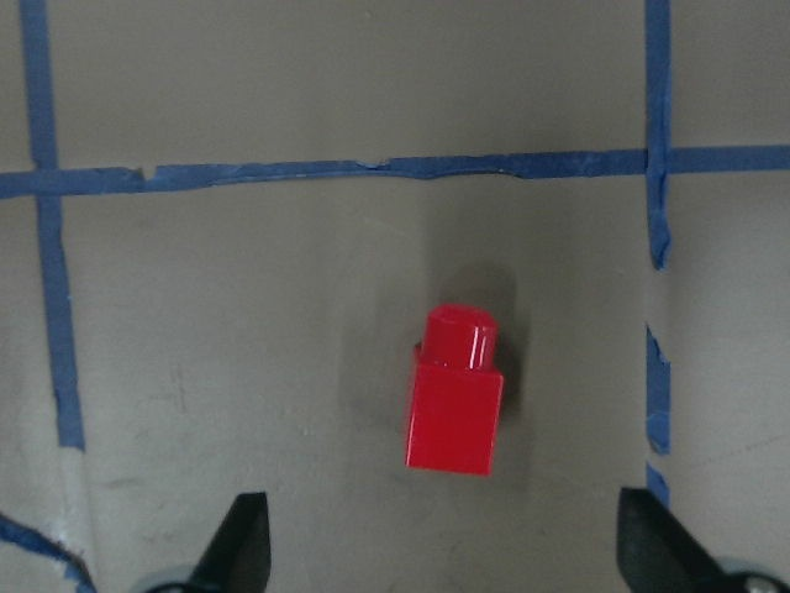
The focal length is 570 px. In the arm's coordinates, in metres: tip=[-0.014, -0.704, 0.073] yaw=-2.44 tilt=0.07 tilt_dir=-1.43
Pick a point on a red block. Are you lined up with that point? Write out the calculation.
Red block: at (457, 394)
Where the gripper would land: (426, 454)
Offset right in the picture ~ 0.012 m
Offset up in the picture ~ 0.022 m
Picture right, in the arm's axes = (cos(yaw), sin(yaw)) = (cos(-2.44), sin(-2.44)) = (-0.764, -0.645)
Picture up, in the arm's axes = (-sin(yaw), cos(yaw)) = (0.645, -0.764)
Move = offset right * picture right + offset up * picture up = 0.012 * (-0.764, -0.645) + 0.022 * (0.645, -0.764) = (0.005, -0.025) m
Target = tip + move = (-0.014, -0.704) + (0.005, -0.025) = (-0.009, -0.729) m
Length of the move = sqrt(0.005**2 + (-0.025)**2) = 0.025 m
Lined up (within 0.02 m)? 0.025 >= 0.02, so no
